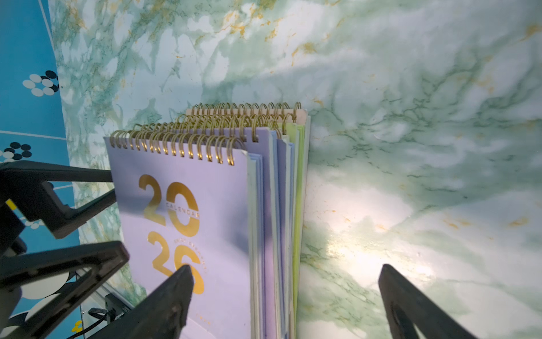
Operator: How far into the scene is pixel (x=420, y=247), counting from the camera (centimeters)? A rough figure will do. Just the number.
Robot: 13
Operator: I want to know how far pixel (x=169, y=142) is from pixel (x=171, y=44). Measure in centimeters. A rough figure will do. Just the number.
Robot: 18
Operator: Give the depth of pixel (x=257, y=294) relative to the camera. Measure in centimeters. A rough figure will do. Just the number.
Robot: 12
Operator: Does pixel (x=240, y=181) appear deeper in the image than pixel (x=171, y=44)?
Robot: nope
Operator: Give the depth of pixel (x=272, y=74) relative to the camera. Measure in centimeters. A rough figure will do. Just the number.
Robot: 17
